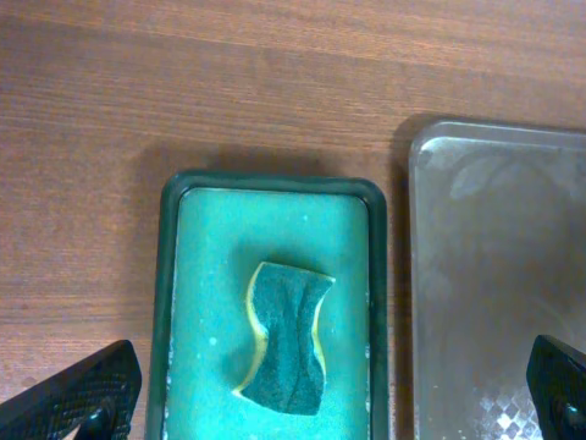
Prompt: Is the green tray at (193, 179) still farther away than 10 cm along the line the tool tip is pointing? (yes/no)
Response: yes

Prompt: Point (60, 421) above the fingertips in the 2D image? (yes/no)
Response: No.

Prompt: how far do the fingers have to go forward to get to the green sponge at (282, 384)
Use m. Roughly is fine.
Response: 0.16 m ahead.

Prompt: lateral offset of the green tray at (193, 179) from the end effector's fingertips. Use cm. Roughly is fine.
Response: Something like 12 cm to the left.

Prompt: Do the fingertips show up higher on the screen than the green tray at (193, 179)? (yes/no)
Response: No.

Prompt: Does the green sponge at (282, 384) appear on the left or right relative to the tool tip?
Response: Left for the green sponge at (282, 384).

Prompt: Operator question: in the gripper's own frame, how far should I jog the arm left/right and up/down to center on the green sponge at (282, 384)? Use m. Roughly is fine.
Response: It's 0.04 m to the left and 0.19 m down.

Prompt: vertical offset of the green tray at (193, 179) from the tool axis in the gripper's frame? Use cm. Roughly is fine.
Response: The gripper's vertical error to the green tray at (193, 179), expressed in its own frame, is 5 cm down.

